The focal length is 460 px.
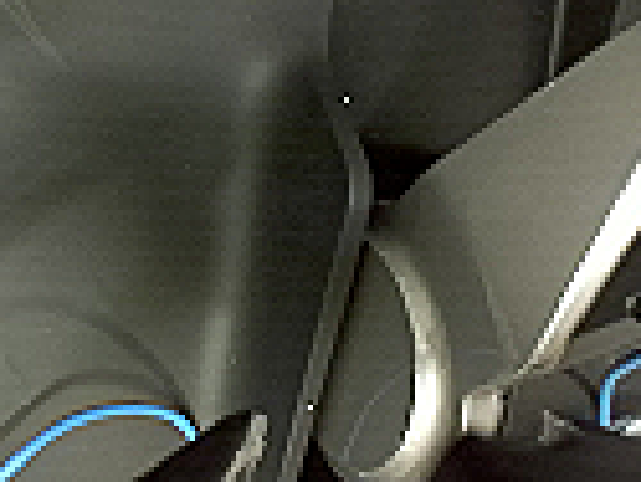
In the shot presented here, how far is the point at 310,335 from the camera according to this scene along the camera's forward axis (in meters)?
0.19

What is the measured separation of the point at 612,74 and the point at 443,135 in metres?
0.15

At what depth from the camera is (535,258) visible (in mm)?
142

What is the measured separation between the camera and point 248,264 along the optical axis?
19.8cm

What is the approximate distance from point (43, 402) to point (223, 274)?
3.35 inches

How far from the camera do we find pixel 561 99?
0.14m

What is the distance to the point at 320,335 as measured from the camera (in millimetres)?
188

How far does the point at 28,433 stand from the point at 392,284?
15.2 centimetres

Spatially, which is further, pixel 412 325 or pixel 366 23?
pixel 366 23

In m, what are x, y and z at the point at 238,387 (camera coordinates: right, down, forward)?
(-0.038, 0.068, 0.210)

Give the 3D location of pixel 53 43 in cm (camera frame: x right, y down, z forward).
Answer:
(-8.8, -6.5, 15.0)

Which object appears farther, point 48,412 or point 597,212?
point 48,412

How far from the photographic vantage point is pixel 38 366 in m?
0.17

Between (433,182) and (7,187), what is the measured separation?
14.7 centimetres

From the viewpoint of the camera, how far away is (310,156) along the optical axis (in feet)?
0.59

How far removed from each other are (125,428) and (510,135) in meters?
0.19

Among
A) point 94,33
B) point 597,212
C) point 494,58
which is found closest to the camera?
point 597,212

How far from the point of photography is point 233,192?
19.2 centimetres

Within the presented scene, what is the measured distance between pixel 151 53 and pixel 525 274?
14.9cm

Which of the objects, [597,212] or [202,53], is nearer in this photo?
[597,212]

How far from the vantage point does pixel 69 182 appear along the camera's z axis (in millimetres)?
163

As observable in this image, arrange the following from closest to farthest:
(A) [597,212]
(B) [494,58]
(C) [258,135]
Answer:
(A) [597,212] → (C) [258,135] → (B) [494,58]

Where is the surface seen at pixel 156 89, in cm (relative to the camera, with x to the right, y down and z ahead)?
(-6.0, -5.6, 17.0)
